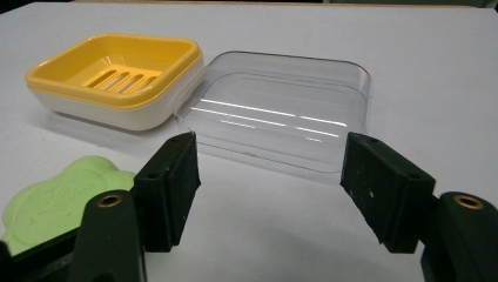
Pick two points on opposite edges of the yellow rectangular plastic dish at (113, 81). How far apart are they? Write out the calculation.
True size ≈ 13.7 cm
Edge pixels: (26, 74), (193, 87)
Size in pixels = √((193 − 26)² + (87 − 74)²) = 168 px
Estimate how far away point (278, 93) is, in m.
0.212
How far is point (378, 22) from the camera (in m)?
0.295
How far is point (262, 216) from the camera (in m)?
0.135
